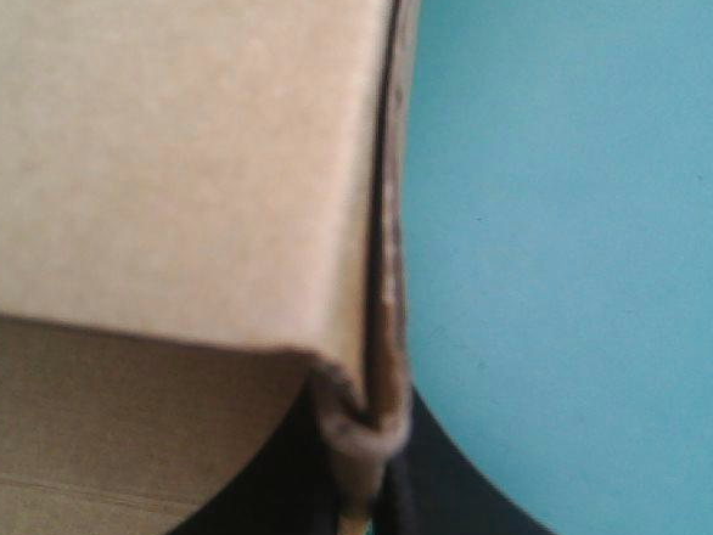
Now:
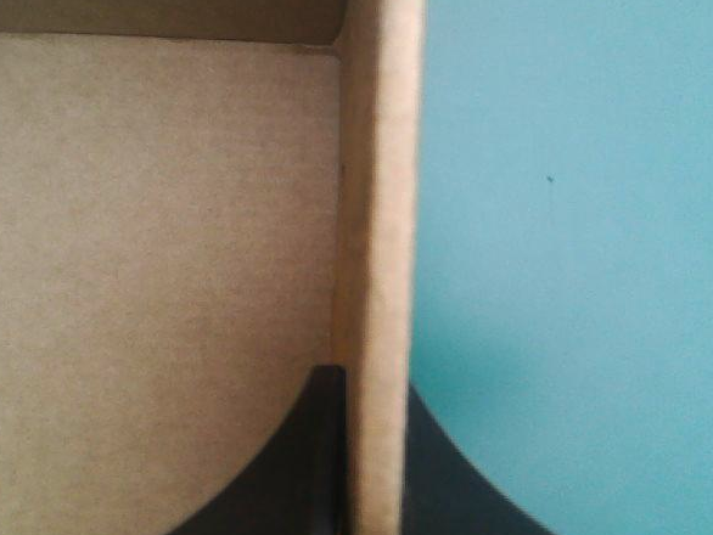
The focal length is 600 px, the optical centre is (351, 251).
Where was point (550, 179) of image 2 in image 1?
[695, 168]
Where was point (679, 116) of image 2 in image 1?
out of view
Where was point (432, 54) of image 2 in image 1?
[618, 82]
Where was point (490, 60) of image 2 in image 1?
[657, 90]
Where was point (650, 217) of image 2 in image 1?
out of view
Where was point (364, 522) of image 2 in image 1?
moved
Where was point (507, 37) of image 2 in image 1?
[669, 78]
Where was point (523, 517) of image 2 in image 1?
on the gripper
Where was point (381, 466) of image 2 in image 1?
moved
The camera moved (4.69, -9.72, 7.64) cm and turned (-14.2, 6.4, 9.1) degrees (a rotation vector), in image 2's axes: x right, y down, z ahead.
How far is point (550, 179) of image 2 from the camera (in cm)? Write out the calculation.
Match in image 1: (695, 168)
Lens distortion: small
Corrected for the turn = (695, 168) rotated by (14.2, -6.4, -9.1) degrees = (604, -34)
Disparity in y = -34 − 179 = -213 px
Pixels from centre = -34 − 251 = -285 px
Depth = (focal length × move down − pixels from centre × move ahead) ÷ disparity = (600 × (-9.72) − (-285) × 7.64) ÷ (-213) = (-5832 − (-2177.4)) ÷ (-213) = -3654.6 ÷ (-213) = 17.2 cm
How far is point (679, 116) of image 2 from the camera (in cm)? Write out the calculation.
Match in image 1: out of view, so can't triangulate
Estimated depth ≈ 17.3 cm
